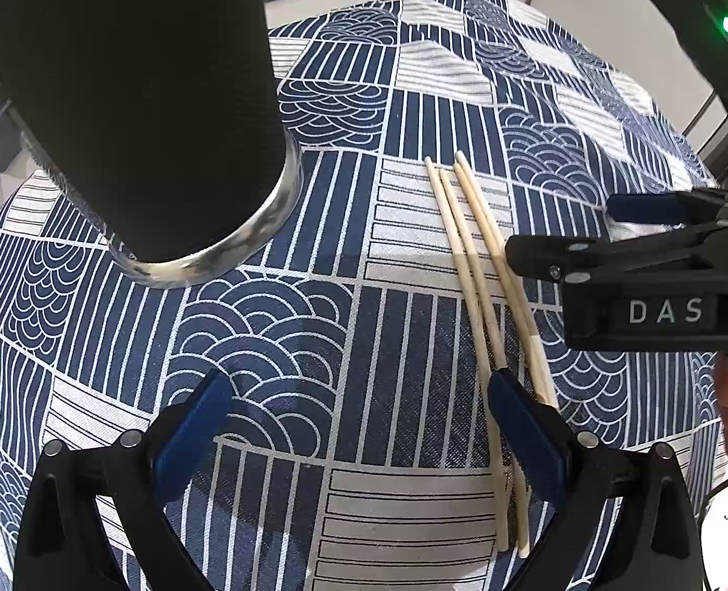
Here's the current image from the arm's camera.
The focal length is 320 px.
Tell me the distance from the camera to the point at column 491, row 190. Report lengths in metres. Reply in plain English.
That's 0.156 meters.
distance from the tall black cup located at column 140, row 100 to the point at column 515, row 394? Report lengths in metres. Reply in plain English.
About 0.141 meters.
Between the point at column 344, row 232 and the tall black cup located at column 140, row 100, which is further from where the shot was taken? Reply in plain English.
The more distant is the point at column 344, row 232.
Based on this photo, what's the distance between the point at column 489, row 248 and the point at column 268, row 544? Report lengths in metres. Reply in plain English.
That's roughly 0.160 meters.
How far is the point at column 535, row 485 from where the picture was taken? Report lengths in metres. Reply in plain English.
Close to 0.070 meters.
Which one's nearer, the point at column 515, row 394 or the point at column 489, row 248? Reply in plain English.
The nearer one is the point at column 515, row 394.
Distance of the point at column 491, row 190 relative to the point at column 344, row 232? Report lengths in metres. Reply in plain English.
I'd say 0.084 meters.
